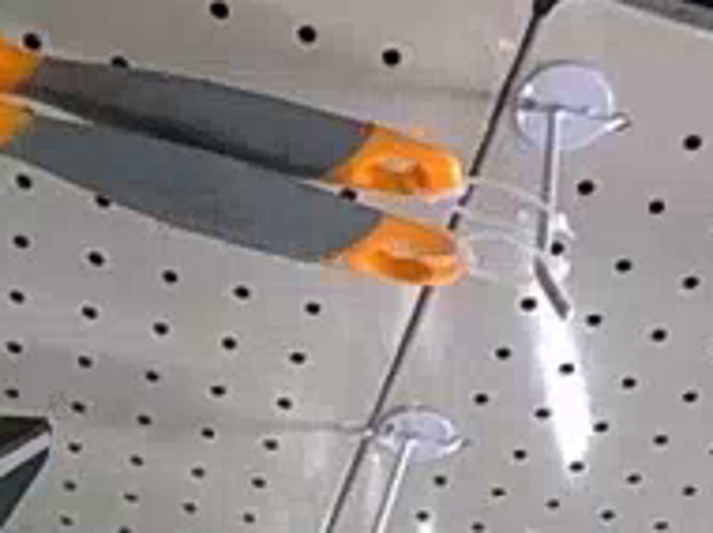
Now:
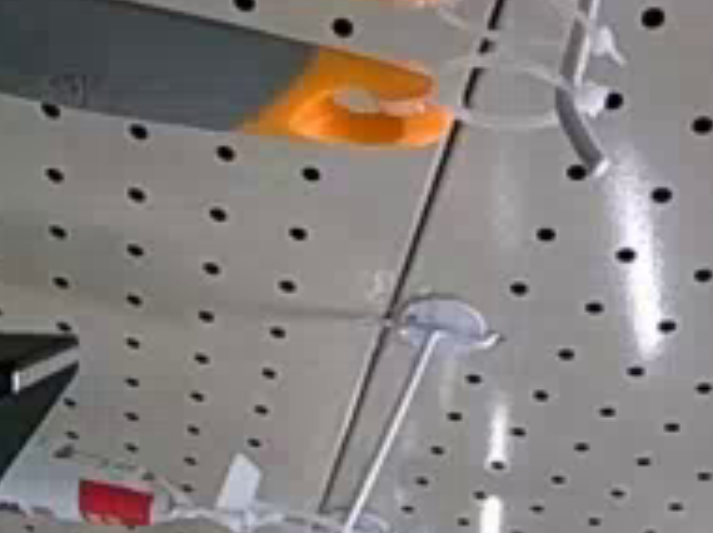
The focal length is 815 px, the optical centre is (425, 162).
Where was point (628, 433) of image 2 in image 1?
[571, 523]
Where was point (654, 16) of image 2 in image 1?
[586, 186]
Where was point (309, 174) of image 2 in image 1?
[311, 308]
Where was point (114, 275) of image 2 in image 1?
[129, 399]
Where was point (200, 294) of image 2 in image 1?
[205, 413]
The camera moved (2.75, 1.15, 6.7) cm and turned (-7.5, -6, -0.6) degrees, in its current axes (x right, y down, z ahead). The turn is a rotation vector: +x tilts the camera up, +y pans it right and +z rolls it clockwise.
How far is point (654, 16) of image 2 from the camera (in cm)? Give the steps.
Match in image 1: (586, 186)
Lens distortion: small
Corrected for the turn = (586, 186) rotated by (7.5, 6, 0.6) degrees = (678, 80)
Shift in y = 80 - 16 = 64 px
Pixels from centre = 80 - 162 = -82 px
Depth = (focal length * move down - pixels from centre * move ahead) / shift = (815 * 1.15 - (-82) * 6.7) / 64 = (937.25 - (-549.4)) / 64 = 1486.65 / 64 = 23.2 cm
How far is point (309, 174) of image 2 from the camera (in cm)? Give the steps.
Match in image 1: (311, 308)
Lens distortion: small
Corrected for the turn = (311, 308) rotated by (7.5, 6, 0.6) degrees = (397, 198)
Shift in x = 397 - 309 = 88 px
Pixels from centre = 397 - 425 = -28 px
Depth = (focal length * move right - pixels from centre * move ahead) / shift = (815 * 2.75 - (-28) * 6.7) / 88 = (2241.25 - (-187.6)) / 88 = 2428.85 / 88 = 27.6 cm
